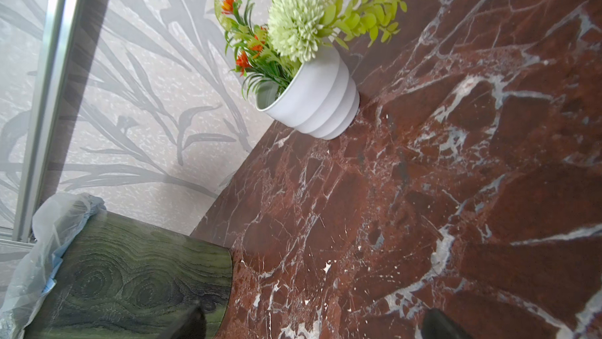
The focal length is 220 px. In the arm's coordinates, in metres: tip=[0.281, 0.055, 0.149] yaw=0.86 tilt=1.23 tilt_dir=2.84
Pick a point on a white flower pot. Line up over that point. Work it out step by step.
White flower pot: pixel (315, 107)
Going straight down, the gripper lands at: (440, 329)
Error right in the picture ~ -0.054 m
Error up in the picture ~ 0.231 m
Picture right, in the arm's axes = (cos(yaw), sin(yaw)) = (cos(0.86), sin(0.86)) = (0.652, 0.758)
Picture up, in the arm's axes = (-sin(yaw), cos(yaw)) = (-0.758, 0.652)
Move = error right * picture right + error up * picture up = -0.054 * (0.652, 0.758) + 0.231 * (-0.758, 0.652) = (-0.210, 0.110) m
Goal = tip + move = (0.281, 0.055) + (-0.210, 0.110) = (0.071, 0.165) m
Distance to move = sqrt((-0.210)**2 + 0.110**2) = 0.237 m
Lined up before the move (within 0.02 m)? 0.237 >= 0.02, so no
